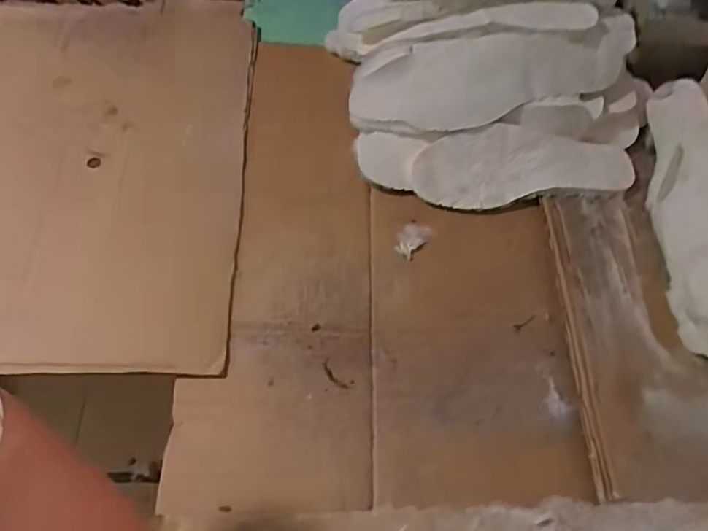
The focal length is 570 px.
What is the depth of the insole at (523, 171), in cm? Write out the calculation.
Edges: (412, 182), (626, 152)
Real size ≈ 25.3 cm
Apparent size = sqrt((626 - 412)^2 + (182 - 152)^2) = 216 px
Depth = focal length * real size / apparent size = 570 * 25.3 / 216 = 66.8 cm
